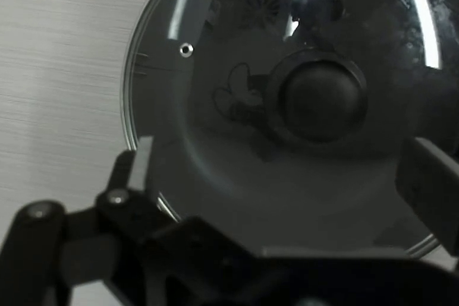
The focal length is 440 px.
Q: Tell me the distance from the viewpoint to the black knob located at <322, 94>.
A: 0.23 metres
Q: Does a 0.02 metres opening suffice to grasp the black knob located at <322, 94> across its width?
A: no
